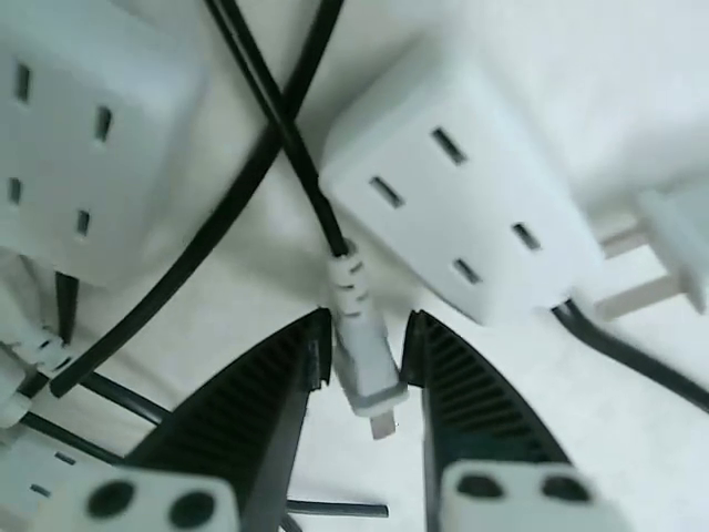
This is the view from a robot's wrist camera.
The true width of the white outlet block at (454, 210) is 3.2cm.
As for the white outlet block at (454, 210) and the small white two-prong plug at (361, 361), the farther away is the small white two-prong plug.
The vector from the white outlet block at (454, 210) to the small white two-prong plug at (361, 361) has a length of 5.1cm.
